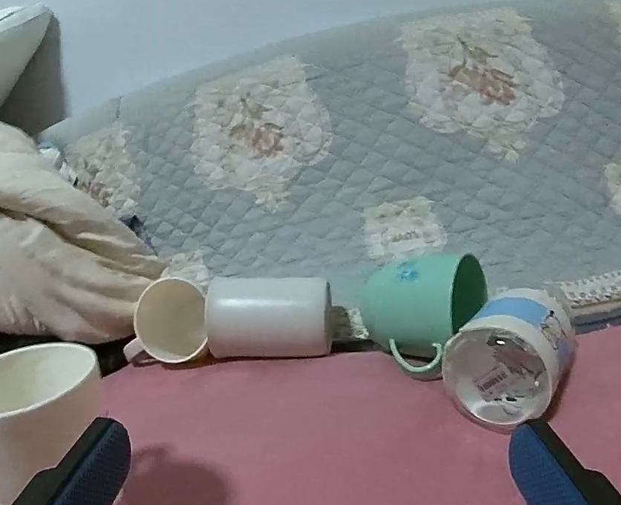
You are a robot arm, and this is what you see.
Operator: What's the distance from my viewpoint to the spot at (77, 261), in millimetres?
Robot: Depth: 423 mm.
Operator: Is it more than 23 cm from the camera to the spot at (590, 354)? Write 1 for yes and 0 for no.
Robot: 1
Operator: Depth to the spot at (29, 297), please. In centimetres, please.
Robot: It's 39 cm away.
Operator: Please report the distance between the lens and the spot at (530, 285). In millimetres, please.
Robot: 440 mm, roughly.
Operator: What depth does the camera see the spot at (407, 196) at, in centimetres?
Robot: Roughly 51 cm from the viewpoint.
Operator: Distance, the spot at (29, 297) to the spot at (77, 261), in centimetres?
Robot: ~6 cm
